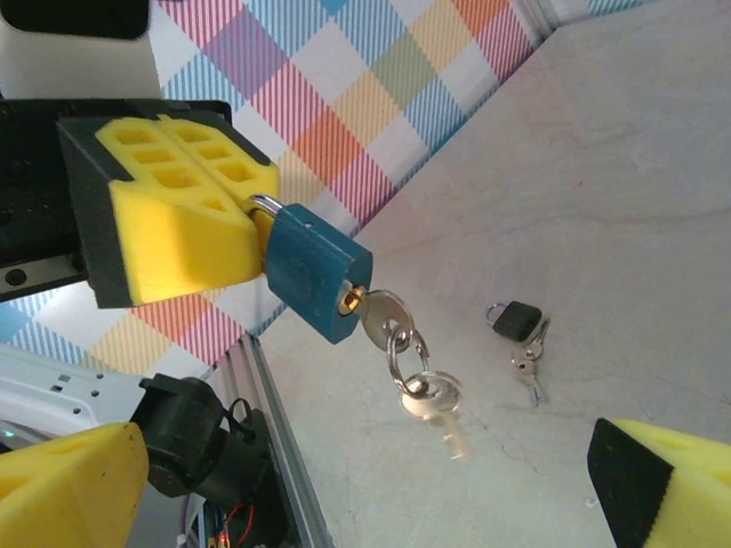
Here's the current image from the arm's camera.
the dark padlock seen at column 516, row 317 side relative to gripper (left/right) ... right
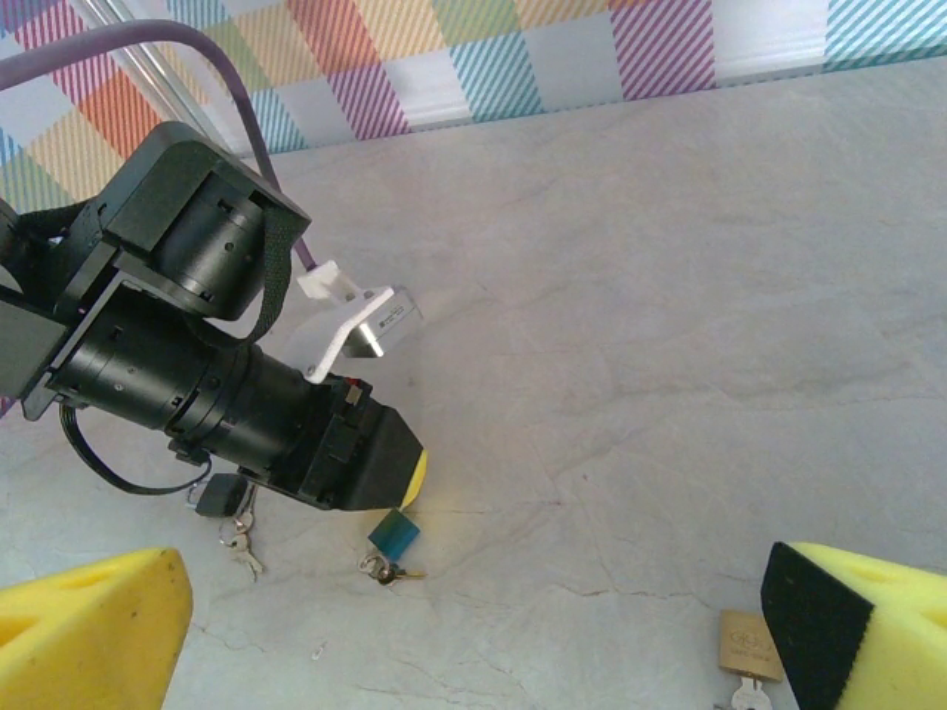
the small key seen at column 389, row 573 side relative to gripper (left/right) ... left
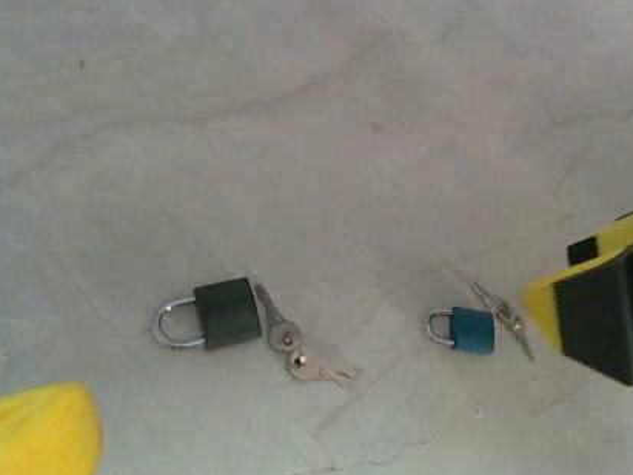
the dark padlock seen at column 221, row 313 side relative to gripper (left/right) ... left
